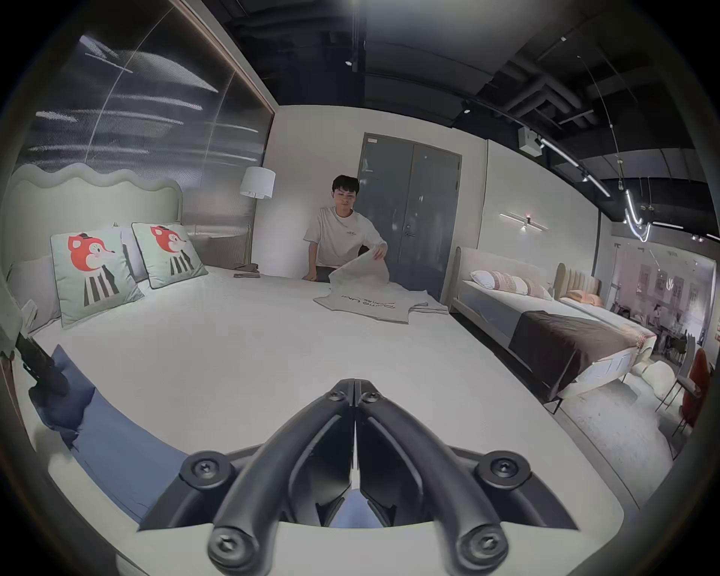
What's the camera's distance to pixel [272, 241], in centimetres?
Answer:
267.5 centimetres
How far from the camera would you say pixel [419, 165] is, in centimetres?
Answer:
253.8 centimetres
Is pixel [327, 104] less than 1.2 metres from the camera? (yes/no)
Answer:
No
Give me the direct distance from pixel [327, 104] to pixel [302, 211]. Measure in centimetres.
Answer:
168.1 centimetres
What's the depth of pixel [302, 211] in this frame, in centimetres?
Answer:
262.4 centimetres
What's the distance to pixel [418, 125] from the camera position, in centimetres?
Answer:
238.2 centimetres
